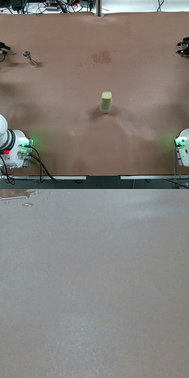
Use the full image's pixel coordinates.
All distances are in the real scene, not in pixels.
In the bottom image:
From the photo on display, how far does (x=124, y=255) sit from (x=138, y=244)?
3.3 cm

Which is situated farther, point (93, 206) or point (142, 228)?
point (93, 206)

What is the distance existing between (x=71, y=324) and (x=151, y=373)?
0.074 meters

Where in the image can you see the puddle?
(0, 193)

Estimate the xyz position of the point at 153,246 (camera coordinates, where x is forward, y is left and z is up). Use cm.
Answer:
(37.0, -6.2, 3.7)

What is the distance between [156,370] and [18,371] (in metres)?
0.085

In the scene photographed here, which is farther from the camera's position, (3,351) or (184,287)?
(184,287)

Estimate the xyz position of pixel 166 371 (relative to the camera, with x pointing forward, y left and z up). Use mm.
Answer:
(203, -43, -52)

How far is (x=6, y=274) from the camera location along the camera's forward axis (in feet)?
1.095

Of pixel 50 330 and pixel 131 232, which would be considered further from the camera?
pixel 131 232

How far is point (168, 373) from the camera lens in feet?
0.661

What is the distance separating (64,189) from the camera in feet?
2.027

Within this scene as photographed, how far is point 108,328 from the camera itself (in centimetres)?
24.5

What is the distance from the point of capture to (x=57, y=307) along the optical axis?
0.274 m

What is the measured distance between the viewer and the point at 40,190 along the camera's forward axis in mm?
623

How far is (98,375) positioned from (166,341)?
5.5cm

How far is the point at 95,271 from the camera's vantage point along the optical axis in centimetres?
32.7

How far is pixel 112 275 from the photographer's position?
319 millimetres
